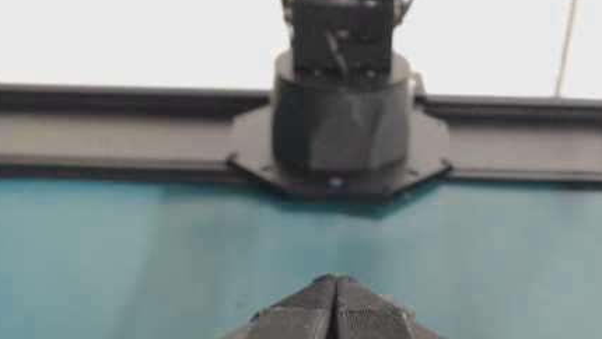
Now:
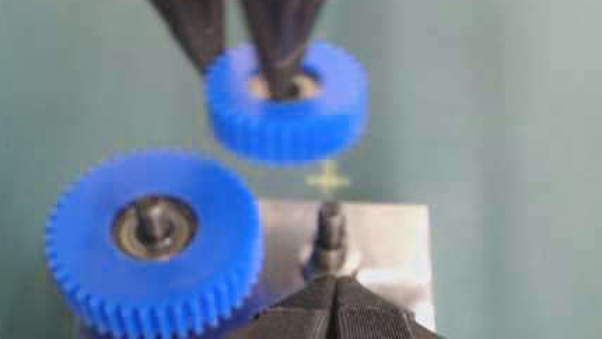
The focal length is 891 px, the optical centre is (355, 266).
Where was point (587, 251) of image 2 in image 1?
out of view
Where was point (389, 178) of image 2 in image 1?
out of view
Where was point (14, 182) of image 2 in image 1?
out of view
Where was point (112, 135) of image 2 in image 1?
out of view
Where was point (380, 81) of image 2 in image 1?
out of view
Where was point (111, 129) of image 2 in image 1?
out of view
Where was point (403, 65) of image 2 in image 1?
out of view
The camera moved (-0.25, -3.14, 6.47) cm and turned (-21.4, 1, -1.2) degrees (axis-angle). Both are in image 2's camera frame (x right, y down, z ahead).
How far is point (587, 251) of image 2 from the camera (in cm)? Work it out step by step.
In image 1: out of view, so can't triangulate
Estimated depth ≈ 33.0 cm
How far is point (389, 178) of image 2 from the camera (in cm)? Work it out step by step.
In image 1: out of view, so can't triangulate
Estimated depth ≈ 34.6 cm
